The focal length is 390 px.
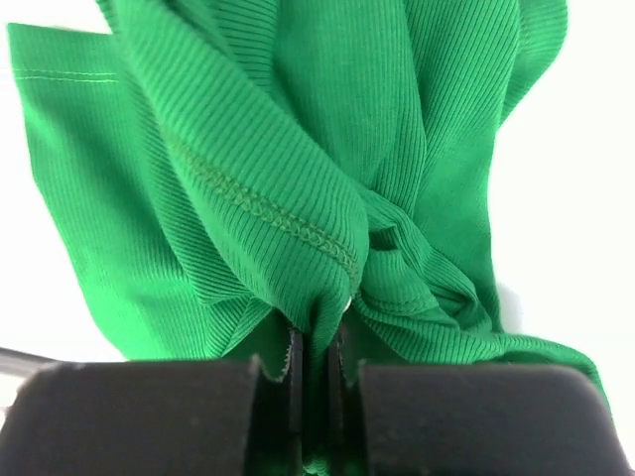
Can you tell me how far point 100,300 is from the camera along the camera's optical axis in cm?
15.8

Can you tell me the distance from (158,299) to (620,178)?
184 millimetres

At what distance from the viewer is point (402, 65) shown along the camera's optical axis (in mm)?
125

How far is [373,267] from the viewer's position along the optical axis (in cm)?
13.4

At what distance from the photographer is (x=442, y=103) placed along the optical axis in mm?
131

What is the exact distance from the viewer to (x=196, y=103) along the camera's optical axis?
0.10 m

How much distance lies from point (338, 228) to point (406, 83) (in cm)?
5.9

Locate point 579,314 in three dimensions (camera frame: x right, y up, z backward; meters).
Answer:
(0.112, -0.032, -0.167)

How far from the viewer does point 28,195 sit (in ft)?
0.51

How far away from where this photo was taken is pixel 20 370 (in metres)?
0.19

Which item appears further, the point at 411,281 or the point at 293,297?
the point at 411,281

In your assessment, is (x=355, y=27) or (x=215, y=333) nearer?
(x=355, y=27)

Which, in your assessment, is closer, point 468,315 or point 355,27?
point 355,27

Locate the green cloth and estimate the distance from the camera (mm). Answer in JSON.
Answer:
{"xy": [298, 149], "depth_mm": 104}

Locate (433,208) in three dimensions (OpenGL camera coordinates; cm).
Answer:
(4.3, 1.3, -15.1)

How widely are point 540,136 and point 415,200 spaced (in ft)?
0.17

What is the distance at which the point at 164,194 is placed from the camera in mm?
135

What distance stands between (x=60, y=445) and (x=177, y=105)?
9.6 centimetres
